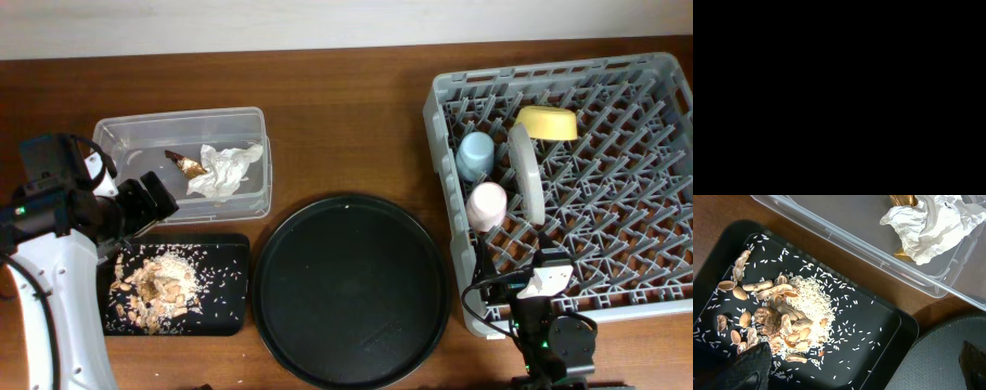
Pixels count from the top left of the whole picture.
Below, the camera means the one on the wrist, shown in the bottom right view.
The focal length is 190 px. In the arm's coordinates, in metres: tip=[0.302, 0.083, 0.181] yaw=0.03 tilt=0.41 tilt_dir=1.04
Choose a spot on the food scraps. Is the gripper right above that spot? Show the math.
Food scraps: at (787, 321)
Going straight down, the gripper lands at: (837, 292)
Error right in the picture ≈ -0.068 m
Error up in the picture ≈ -0.035 m
Picture right, in the arm's axes = (cos(yaw), sin(yaw)) = (cos(0.03), sin(0.03)) = (1.000, 0.030)
Picture up, in the arm's axes = (-sin(yaw), cos(yaw)) = (-0.030, 1.000)
Move = error right · picture right + error up · picture up = -0.068 · (1.000, 0.030) + (-0.035) · (-0.030, 1.000) = (-0.067, -0.037) m
Target = tip + move = (0.302, 0.083) + (-0.067, -0.037) = (0.235, 0.046) m
Distance to move = √((-0.067)² + (-0.037)²) = 0.077 m
Lined up (within 0.02 m)? 0.077 ≥ 0.02, so no
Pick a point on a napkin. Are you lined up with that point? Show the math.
Napkin: at (936, 219)
Going straight down, the gripper lands at: (837, 292)
Error right in the picture ≈ 0.120 m
Error up in the picture ≈ 0.097 m
Picture right, in the arm's axes = (cos(yaw), sin(yaw)) = (cos(0.03), sin(0.03)) = (1.000, 0.030)
Picture up, in the arm's axes = (-sin(yaw), cos(yaw)) = (-0.030, 1.000)
Move = error right · picture right + error up · picture up = 0.120 · (1.000, 0.030) + 0.097 · (-0.030, 1.000) = (0.117, 0.101) m
Target = tip + move = (0.302, 0.083) + (0.117, 0.101) = (0.419, 0.184) m
Distance to move = √(0.117² + 0.101²) = 0.155 m
Lined up (within 0.02 m)? 0.155 ≥ 0.02, so no
